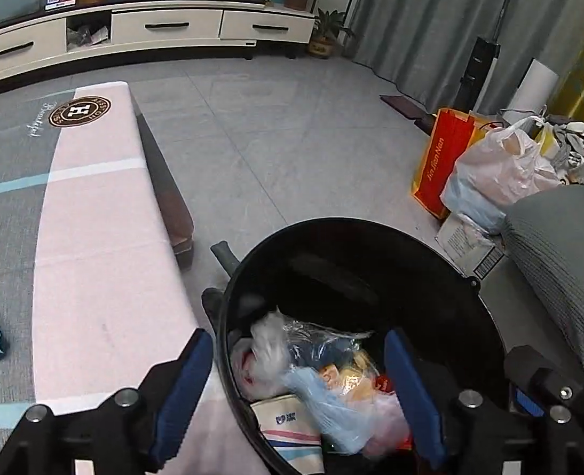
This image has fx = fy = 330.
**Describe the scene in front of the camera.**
A round black bin with some rubbish in it stands on a grey tiled floor, with dark gripper parts showing along the bottom of the view. To the left is a surface covered in pink, white and grey-blue cloth, and to the right are some bags and a grey cushioned item. A white cabinet with drawers and a grey curtain are in the background.

**Guess how far the spot at (561,287) is from the lens.**
41.9 centimetres

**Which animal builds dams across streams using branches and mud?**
Beavers build dams across streams using branches and mud.

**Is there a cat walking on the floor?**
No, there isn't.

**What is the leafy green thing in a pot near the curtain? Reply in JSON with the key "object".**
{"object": "potted plant"}

